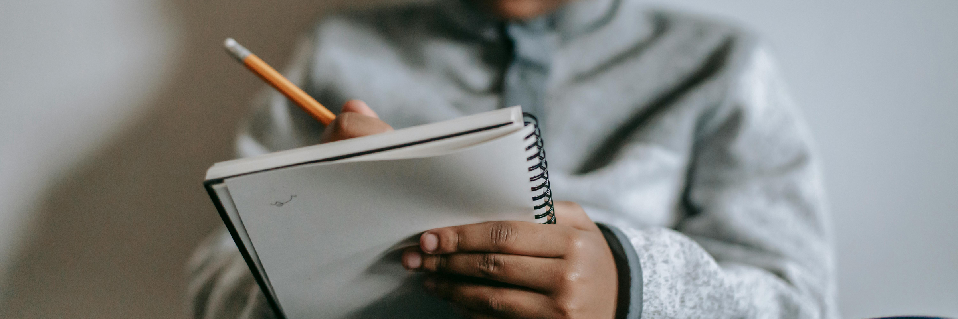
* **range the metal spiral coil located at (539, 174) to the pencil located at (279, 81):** 15 cm
